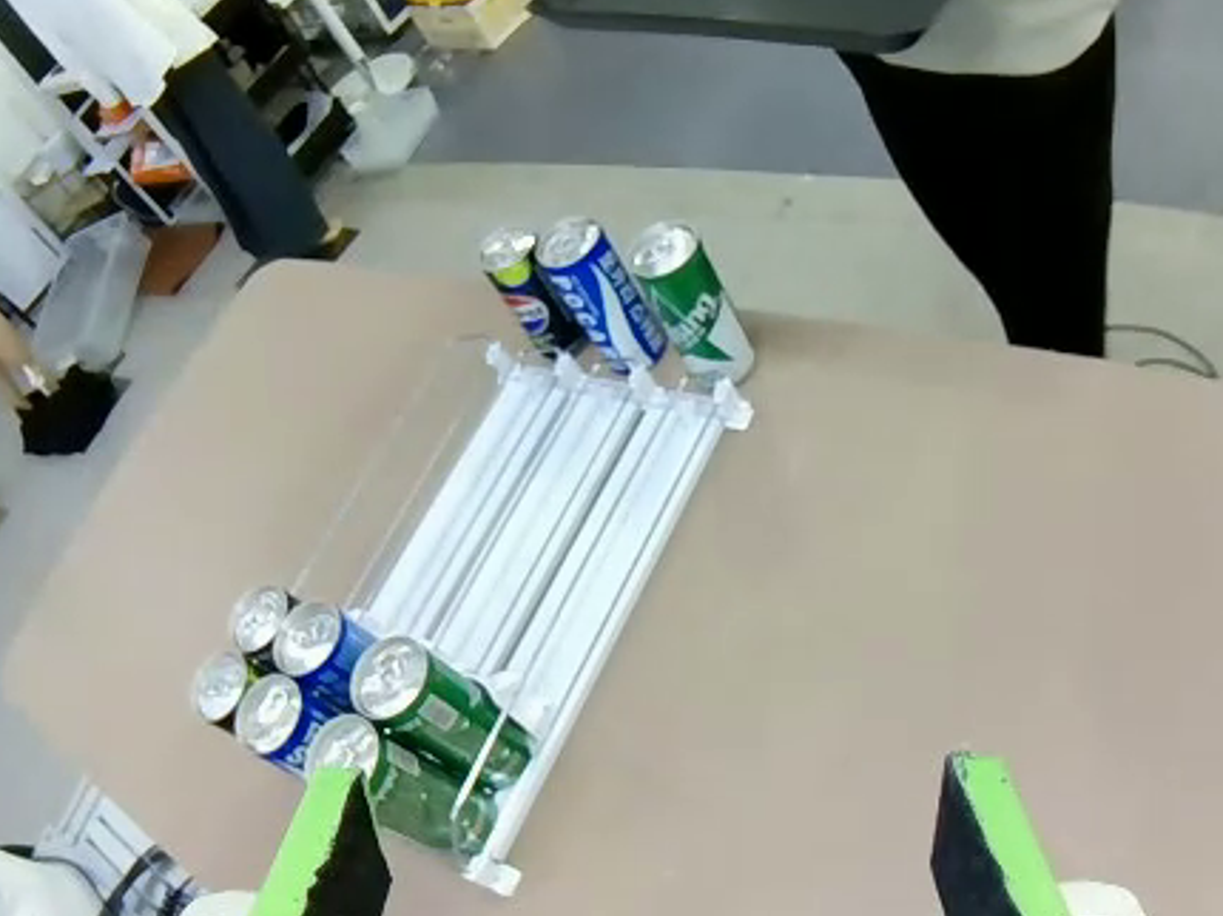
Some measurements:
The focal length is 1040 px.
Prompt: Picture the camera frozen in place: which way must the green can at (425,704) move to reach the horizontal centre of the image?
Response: right

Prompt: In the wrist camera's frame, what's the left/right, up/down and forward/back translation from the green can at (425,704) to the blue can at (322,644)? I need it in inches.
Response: 2.9 left, 1.0 up and 1.5 forward

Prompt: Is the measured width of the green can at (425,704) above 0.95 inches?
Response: yes

